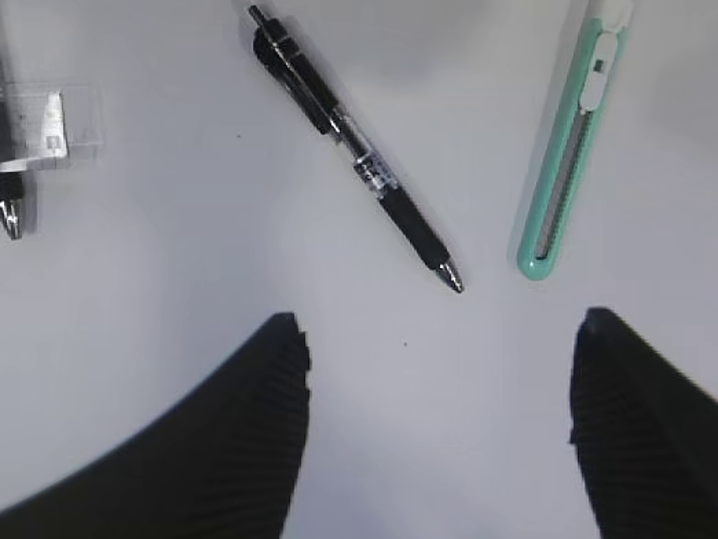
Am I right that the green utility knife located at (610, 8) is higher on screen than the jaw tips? Yes.
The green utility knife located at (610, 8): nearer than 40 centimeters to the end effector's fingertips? Yes.
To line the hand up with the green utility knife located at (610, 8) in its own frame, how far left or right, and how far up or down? Right: 7.7 centimeters, up: 2.4 centimeters.
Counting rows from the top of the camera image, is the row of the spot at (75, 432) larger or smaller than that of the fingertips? Larger.
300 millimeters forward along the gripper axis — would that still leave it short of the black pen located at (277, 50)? No.
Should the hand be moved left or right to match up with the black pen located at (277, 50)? Left.
